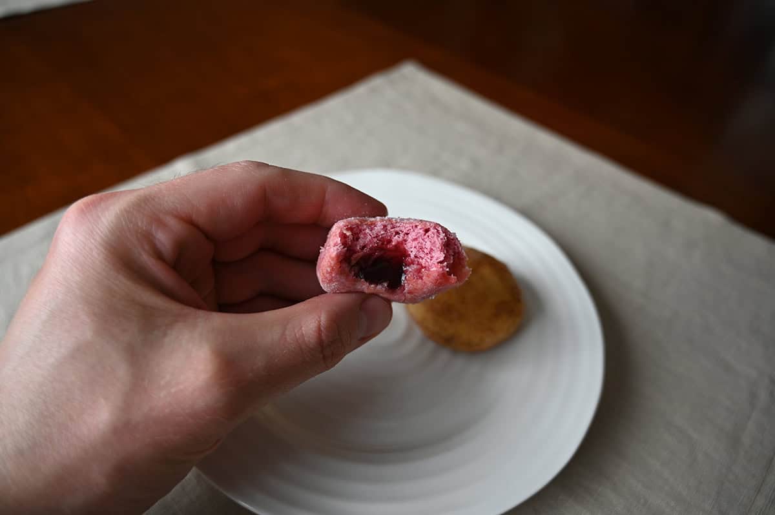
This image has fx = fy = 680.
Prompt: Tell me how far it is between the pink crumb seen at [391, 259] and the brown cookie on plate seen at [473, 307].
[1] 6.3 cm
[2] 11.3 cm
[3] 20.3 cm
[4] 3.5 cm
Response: [1] 6.3 cm

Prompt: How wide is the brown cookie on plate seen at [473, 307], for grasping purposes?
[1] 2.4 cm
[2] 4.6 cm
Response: [2] 4.6 cm

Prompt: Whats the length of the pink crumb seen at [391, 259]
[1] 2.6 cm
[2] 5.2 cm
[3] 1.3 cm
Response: [2] 5.2 cm

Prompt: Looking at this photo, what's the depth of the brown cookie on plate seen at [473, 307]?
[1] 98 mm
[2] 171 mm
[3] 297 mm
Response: [3] 297 mm

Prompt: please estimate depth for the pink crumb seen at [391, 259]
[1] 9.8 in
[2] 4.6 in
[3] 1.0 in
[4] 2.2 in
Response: [1] 9.8 in

